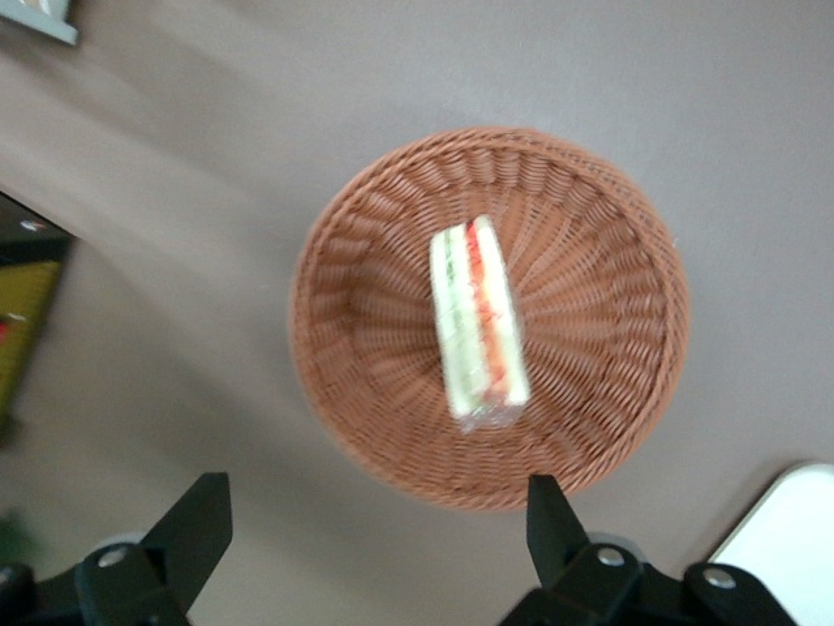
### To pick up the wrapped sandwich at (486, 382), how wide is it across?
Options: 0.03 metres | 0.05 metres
0.05 metres

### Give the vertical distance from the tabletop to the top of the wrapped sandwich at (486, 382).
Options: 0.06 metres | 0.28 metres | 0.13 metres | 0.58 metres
0.13 metres

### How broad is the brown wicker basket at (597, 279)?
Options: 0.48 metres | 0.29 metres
0.29 metres

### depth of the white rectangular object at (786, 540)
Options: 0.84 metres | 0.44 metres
0.44 metres

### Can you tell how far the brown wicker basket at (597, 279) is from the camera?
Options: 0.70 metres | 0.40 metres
0.40 metres

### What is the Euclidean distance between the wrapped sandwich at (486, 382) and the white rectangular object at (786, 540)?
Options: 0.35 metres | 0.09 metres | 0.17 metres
0.35 metres

